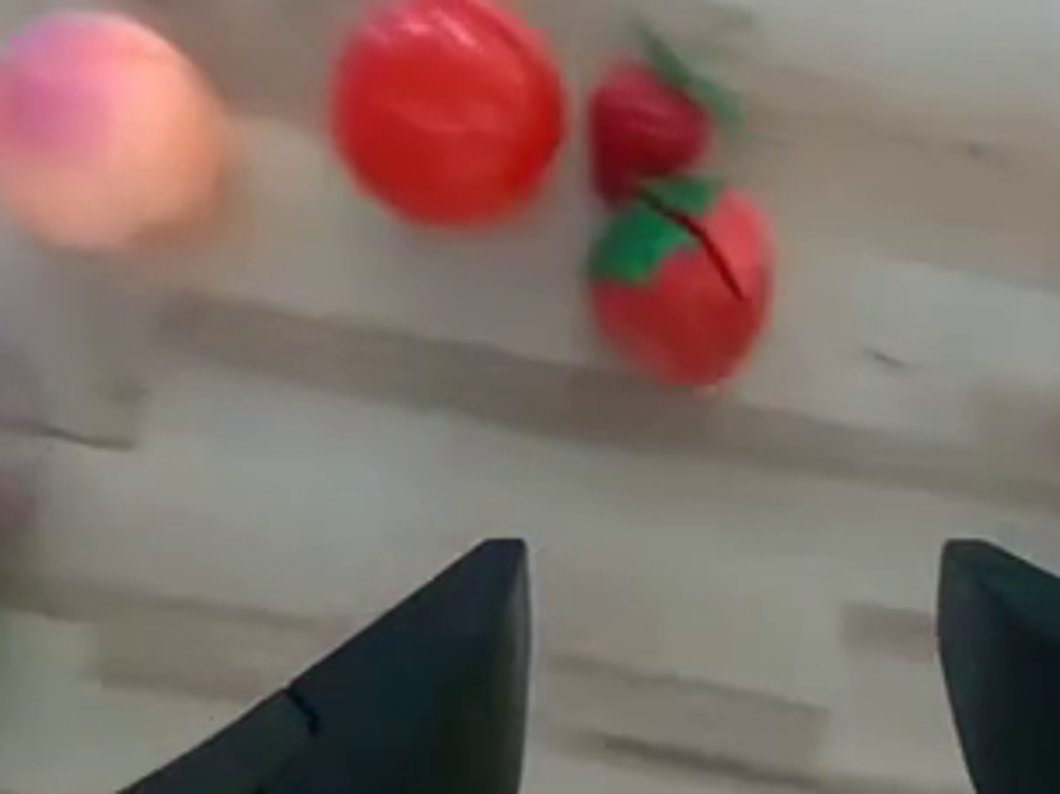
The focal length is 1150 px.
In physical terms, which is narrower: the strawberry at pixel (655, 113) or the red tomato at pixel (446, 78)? the strawberry
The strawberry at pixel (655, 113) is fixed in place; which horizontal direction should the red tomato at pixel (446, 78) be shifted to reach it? right
